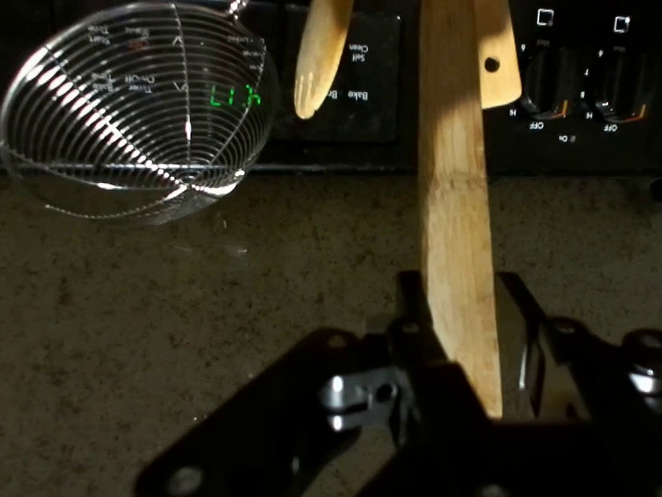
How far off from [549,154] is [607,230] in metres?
0.20

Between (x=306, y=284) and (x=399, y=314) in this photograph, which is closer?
(x=399, y=314)

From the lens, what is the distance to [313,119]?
1.210 ft

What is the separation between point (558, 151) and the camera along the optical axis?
416 mm

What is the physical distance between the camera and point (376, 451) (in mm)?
479

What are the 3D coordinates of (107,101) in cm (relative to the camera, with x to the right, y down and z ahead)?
(-14.5, -9.6, 34.2)

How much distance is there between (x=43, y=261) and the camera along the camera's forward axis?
0.43m

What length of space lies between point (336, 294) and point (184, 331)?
138 millimetres

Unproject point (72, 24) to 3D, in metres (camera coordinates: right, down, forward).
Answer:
(-0.159, -0.139, 0.326)

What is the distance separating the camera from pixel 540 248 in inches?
20.95

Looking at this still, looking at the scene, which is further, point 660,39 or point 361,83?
point 660,39

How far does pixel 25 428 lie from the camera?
417mm

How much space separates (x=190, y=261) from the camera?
1.480ft

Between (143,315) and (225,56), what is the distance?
0.739ft

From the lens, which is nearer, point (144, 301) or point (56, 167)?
point (56, 167)

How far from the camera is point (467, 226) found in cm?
17.0

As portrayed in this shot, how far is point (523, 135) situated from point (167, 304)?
0.33 metres

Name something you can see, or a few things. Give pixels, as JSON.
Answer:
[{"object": "wire strainer", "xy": [147, 111]}]
